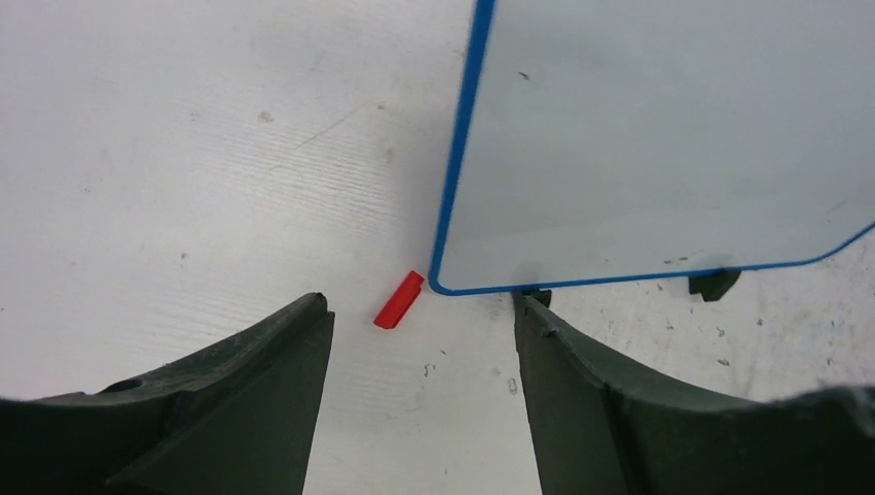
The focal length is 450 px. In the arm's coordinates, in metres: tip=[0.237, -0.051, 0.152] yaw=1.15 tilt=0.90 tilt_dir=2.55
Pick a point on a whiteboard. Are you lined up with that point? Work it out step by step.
Whiteboard: pixel (663, 150)
Spot straight below the gripper: (381, 277)
Gap right in the image ≈ 0.117 m
Gap up in the image ≈ 0.064 m
Image right, in the arm's axes = (cos(yaw), sin(yaw)) = (cos(1.15), sin(1.15)) = (0.408, 0.913)
Image up, in the arm's axes = (-sin(yaw), cos(yaw)) = (-0.913, 0.408)
Move = gap right · image right + gap up · image up = 0.117 · (0.408, 0.913) + 0.064 · (-0.913, 0.408) = (-0.011, 0.133) m
New position = tip + move = (0.237, -0.051) + (-0.011, 0.133) = (0.226, 0.082) m
Distance to move = √((-0.011)² + 0.133²) = 0.133 m
Lined up (within 0.02 m)? 0.133 ≥ 0.02, so no
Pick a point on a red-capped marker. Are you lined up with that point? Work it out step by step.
Red-capped marker: pixel (387, 320)
Spot straight below the gripper: (381, 277)
Gap right in the image ≈ 0.004 m
Gap up in the image ≈ -0.027 m
Image right, in the arm's axes = (cos(yaw), sin(yaw)) = (cos(1.15), sin(1.15)) = (0.408, 0.913)
Image up, in the arm's axes = (-sin(yaw), cos(yaw)) = (-0.913, 0.408)
Move = gap right · image right + gap up · image up = 0.004 · (0.408, 0.913) + (-0.027) · (-0.913, 0.408) = (0.026, -0.007) m
New position = tip + move = (0.237, -0.051) + (0.026, -0.007) = (0.263, -0.058) m
Distance to move = √(0.026² + (-0.007)²) = 0.027 m
Lined up (within 0.02 m)? 0.027 ≥ 0.02, so no
